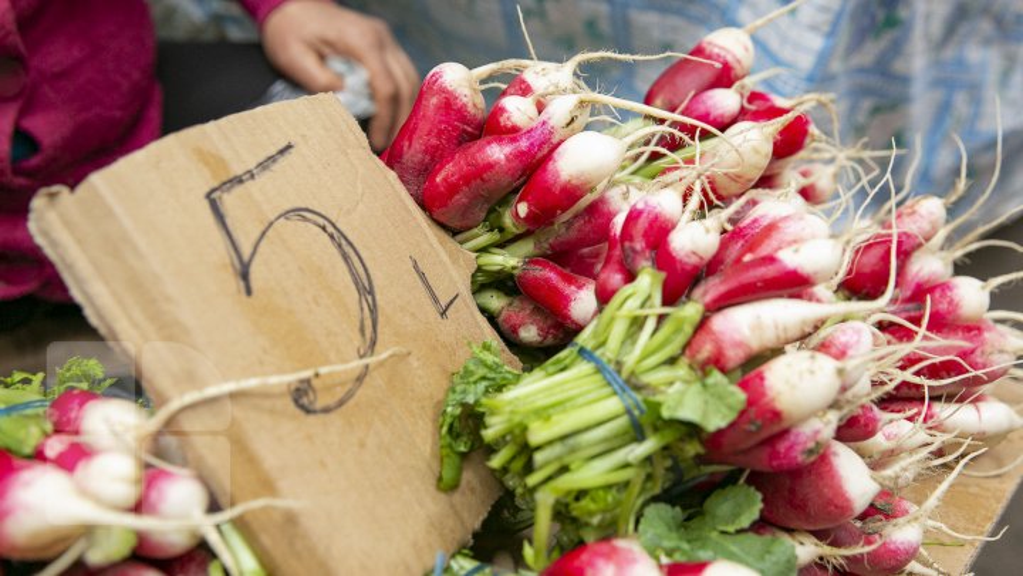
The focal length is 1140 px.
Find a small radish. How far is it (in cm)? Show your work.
Location: (762, 327)
Endpoints: (685, 350), (884, 299)
Size in the image = sqrt((884 - 685)^2 + (350 - 299)^2) = 205 px
Real size: about 6.7 cm
Distance from the camera = focal length * real size / size in the image = 1140 * 6.7 / 205 = 37.3 cm
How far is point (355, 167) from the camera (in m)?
0.407
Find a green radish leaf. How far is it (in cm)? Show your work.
Location: (468, 410)
Endpoints: (439, 487), (493, 343)
Size in the image = sqrt((493 - 439)^2 + (487 - 343)^2) = 154 px
Real size: about 5.2 cm
Distance from the camera = focal length * real size / size in the image = 1140 * 5.2 / 154 = 38.5 cm
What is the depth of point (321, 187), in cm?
38.7
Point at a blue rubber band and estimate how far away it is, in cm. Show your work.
Location: (618, 388)
Endpoints: (576, 343), (645, 438)
Size in the image = sqrt((645 - 576)^2 + (438 - 343)^2) = 117 px
Real size: about 3.7 cm
Distance from the camera = focal length * real size / size in the image = 1140 * 3.7 / 117 = 36.1 cm
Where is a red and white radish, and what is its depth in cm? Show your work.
Location: (498, 165)
Endpoints: (429, 212), (584, 104)
Size in the image = sqrt((584 - 429)^2 + (212 - 104)^2) = 189 px
Real size: about 7.2 cm
Distance from the camera = focal length * real size / size in the image = 1140 * 7.2 / 189 = 43.4 cm
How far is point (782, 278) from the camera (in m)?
0.375
